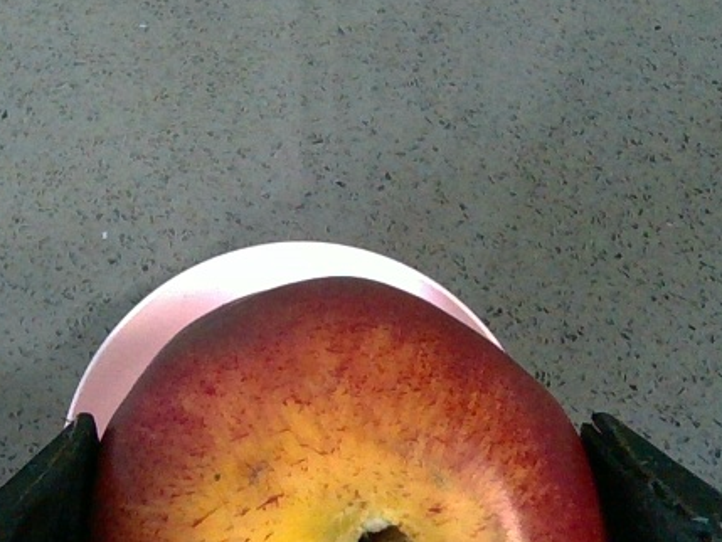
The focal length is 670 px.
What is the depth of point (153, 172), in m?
0.27
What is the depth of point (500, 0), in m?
0.30
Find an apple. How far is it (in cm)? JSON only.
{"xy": [347, 500], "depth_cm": 7.6}
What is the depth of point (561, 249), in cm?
23.9
